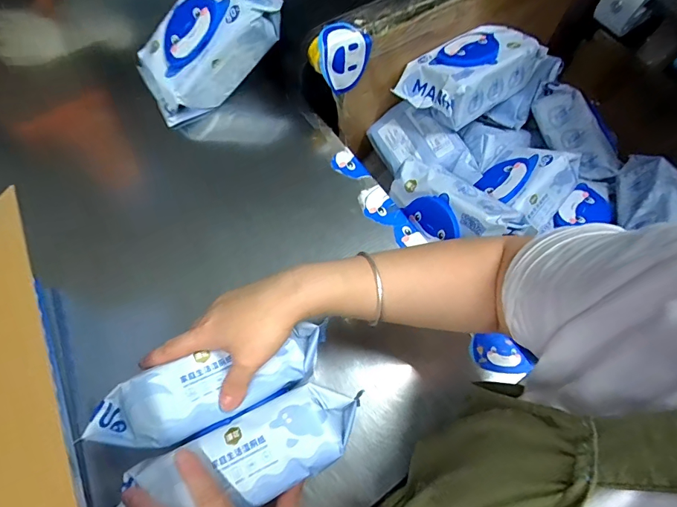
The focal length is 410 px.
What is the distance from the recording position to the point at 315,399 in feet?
1.162

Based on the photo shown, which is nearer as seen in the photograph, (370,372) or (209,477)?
(209,477)

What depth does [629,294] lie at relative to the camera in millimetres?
207

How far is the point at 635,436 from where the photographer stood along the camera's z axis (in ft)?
0.559

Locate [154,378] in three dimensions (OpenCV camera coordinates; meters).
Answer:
(-0.155, 0.105, 0.348)

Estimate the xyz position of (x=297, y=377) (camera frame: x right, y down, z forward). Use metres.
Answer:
(-0.036, 0.108, 0.363)

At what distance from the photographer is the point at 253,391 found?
36.0 centimetres

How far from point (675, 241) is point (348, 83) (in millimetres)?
477

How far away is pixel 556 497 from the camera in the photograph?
0.613ft

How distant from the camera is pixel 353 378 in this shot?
1.531 feet

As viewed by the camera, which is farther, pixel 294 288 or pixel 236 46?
pixel 236 46

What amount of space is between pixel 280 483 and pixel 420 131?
0.532 metres

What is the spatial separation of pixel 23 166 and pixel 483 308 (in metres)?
1.377

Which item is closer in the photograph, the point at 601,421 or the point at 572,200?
the point at 601,421

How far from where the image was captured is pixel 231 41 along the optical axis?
529 mm

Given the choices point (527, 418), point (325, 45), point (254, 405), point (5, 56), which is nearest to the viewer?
point (527, 418)

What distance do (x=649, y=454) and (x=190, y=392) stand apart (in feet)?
1.014

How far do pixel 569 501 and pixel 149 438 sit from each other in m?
0.302

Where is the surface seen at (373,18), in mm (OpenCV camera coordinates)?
(47, -312, 552)

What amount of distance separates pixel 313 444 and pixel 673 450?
24.2 centimetres

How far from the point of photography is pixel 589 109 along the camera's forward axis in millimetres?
681

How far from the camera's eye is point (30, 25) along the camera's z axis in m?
0.847

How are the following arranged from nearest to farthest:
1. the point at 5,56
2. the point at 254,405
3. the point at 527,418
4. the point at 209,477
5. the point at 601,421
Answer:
the point at 601,421, the point at 527,418, the point at 209,477, the point at 254,405, the point at 5,56
